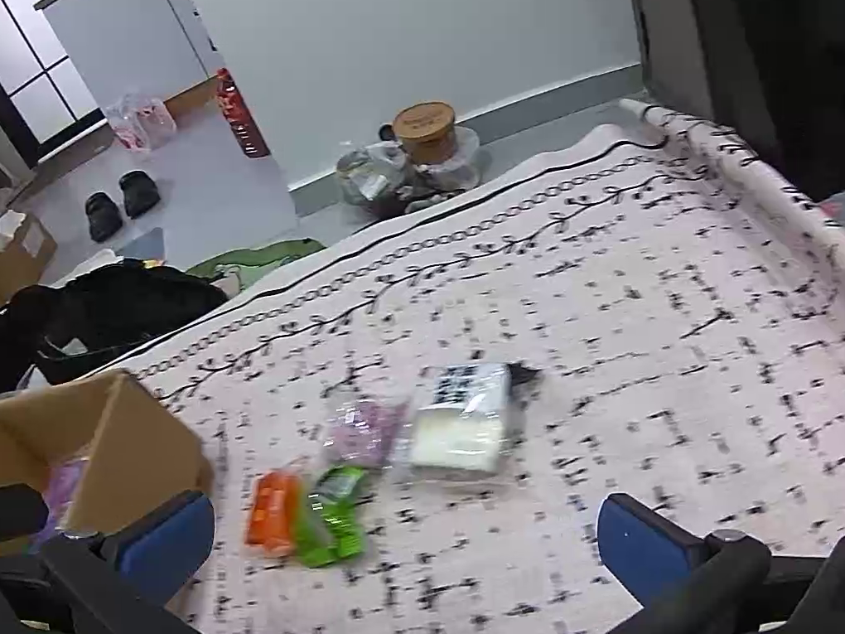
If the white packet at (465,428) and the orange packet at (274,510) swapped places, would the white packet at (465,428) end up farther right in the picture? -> no
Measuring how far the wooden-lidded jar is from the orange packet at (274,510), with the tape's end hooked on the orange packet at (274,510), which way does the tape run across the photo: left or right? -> right
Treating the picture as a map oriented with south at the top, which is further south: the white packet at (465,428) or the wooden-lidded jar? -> the wooden-lidded jar
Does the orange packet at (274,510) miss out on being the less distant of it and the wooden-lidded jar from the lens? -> no
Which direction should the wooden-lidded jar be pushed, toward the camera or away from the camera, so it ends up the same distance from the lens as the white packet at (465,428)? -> toward the camera
